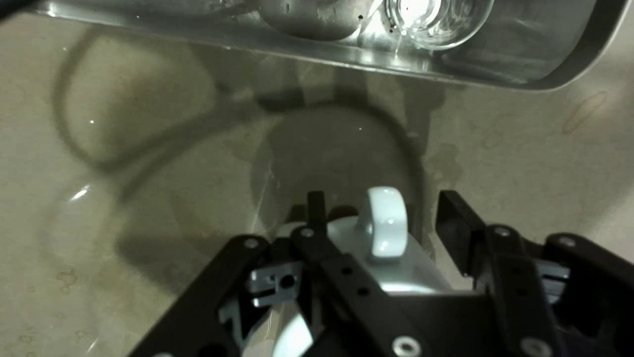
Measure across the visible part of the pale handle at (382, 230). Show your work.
Real size: about 2.8 cm
Edge pixels: (382, 186), (382, 257)
Apparent size = 257 - 186 = 71 px
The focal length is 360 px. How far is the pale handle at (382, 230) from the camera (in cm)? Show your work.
Depth = focal length * real size / apparent size = 360 * 2.8 / 71 = 14.2 cm
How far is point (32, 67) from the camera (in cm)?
17.2
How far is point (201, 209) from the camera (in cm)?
20.2
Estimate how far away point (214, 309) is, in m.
0.088
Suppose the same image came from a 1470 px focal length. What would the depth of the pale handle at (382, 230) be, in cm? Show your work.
Depth = focal length * real size / apparent size = 1470 * 2.8 / 71 = 58.0 cm
